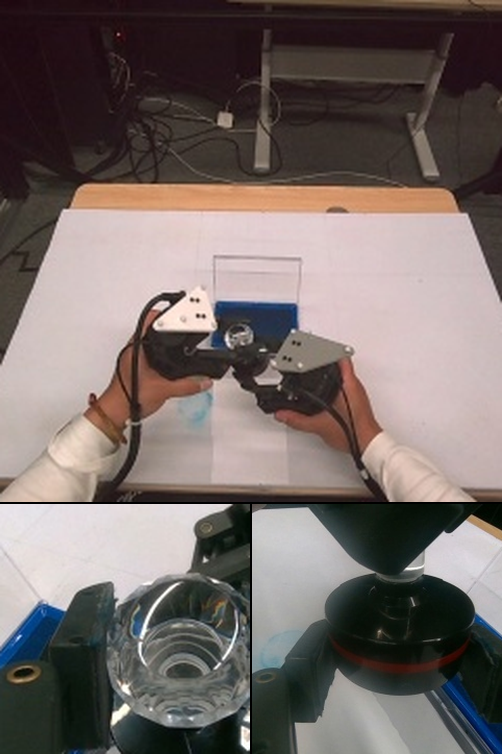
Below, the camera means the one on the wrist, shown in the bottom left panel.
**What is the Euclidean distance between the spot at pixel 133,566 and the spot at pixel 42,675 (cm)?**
Approx. 24 centimeters.

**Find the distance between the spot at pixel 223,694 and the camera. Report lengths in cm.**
Approx. 8 centimeters.

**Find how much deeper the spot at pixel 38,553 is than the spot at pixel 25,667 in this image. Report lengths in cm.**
Approx. 25 centimeters.

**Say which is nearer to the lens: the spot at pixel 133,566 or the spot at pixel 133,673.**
The spot at pixel 133,673.

